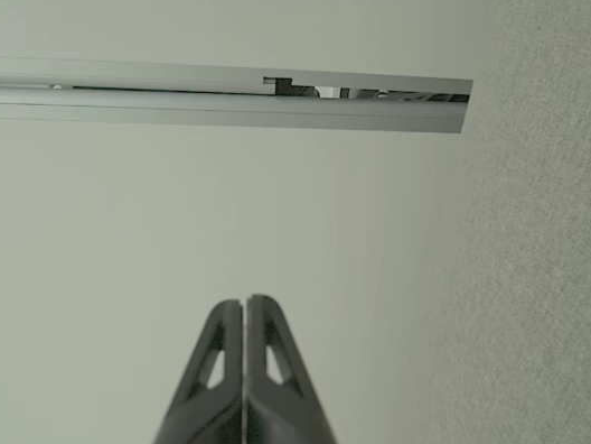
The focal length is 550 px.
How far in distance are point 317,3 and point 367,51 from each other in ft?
0.214

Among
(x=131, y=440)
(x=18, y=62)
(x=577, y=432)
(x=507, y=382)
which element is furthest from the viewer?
(x=131, y=440)

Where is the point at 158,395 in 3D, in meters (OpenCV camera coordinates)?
(-0.184, 0.233, 0.727)

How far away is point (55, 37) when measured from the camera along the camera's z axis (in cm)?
50.1

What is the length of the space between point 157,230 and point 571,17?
0.451 metres

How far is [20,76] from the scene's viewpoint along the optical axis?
0.516 m

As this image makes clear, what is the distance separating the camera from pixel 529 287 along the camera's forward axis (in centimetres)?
28.7

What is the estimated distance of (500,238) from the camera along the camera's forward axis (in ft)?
1.075

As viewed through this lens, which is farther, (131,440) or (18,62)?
(131,440)

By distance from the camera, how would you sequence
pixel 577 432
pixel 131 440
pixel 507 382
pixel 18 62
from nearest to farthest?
pixel 577 432, pixel 507 382, pixel 18 62, pixel 131 440

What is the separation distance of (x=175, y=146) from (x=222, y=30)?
12.4 centimetres

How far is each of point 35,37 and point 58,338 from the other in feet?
1.190

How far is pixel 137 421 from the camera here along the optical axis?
0.738 meters

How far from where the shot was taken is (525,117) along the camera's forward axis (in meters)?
0.308

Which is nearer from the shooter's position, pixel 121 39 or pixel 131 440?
pixel 121 39

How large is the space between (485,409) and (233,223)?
13.30 inches

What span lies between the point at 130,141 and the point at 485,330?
379mm

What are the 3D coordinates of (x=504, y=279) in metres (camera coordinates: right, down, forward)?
(0.117, 0.033, 0.324)

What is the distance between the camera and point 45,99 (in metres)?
0.524

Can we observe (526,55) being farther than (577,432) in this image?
Yes

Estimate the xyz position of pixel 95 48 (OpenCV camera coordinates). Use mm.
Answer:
(-191, -165, 510)

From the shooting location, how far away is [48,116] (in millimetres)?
531

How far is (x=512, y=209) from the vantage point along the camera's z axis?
12.41 inches
